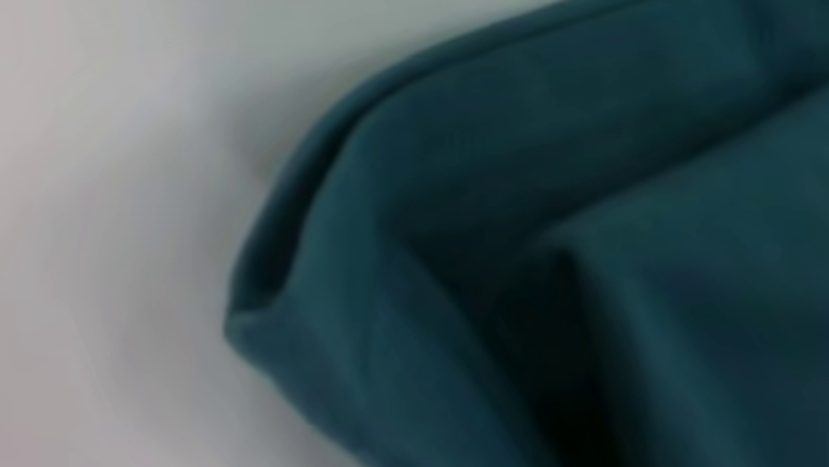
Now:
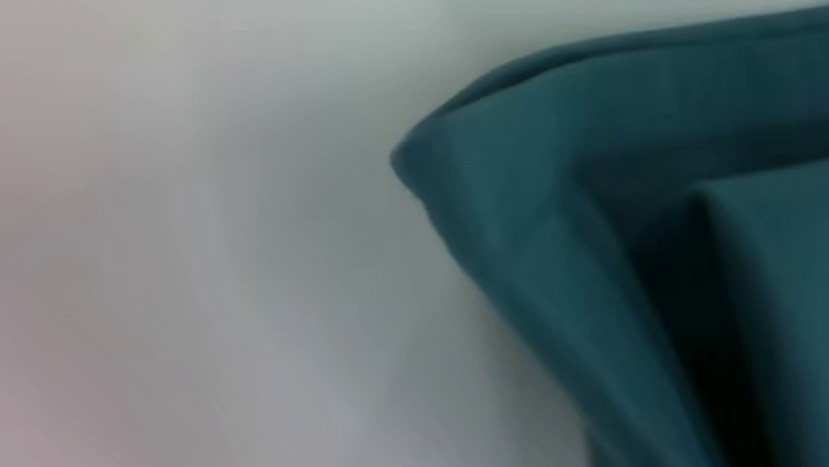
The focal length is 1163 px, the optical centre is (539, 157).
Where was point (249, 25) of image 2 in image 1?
out of view
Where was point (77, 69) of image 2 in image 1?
out of view
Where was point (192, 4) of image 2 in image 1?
out of view
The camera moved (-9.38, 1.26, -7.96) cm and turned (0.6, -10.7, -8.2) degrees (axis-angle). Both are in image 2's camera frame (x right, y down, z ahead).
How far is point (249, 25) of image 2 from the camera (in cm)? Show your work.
In image 1: out of view, so can't triangulate
Depth by eye ≈ 22.6 cm
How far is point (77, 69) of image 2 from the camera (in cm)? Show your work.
In image 1: out of view, so can't triangulate
Depth by eye ≈ 21.3 cm
